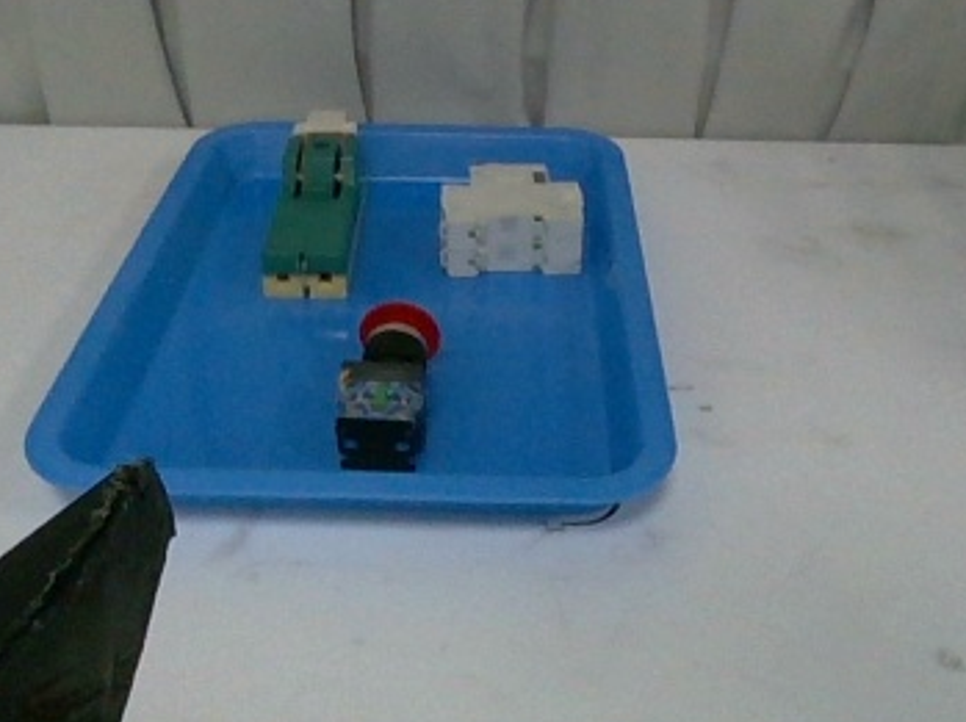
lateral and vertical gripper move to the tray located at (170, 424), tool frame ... left by 15.8 cm, down by 25.5 cm
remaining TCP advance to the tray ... 31.8 cm
